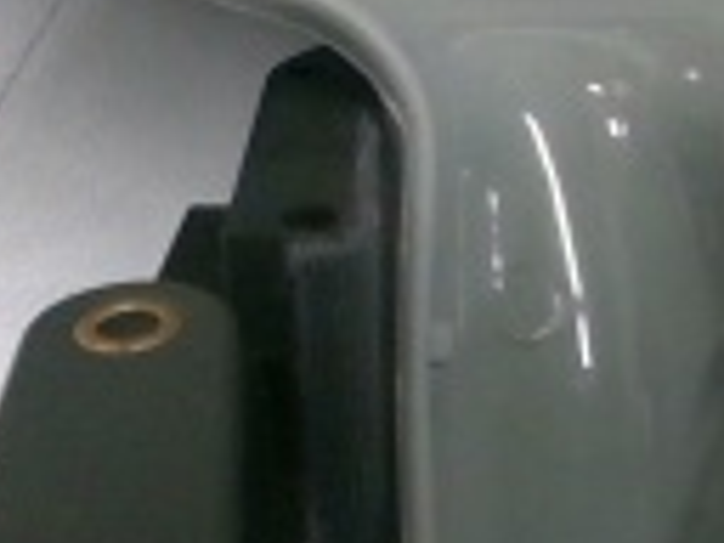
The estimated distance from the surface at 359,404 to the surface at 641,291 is 0.9 inches.
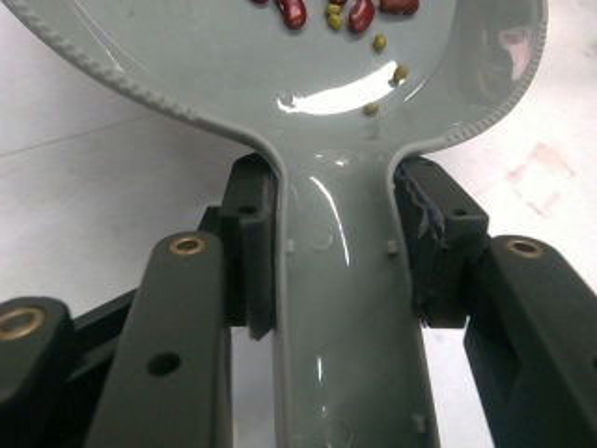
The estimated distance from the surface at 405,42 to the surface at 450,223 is 3.5 inches.
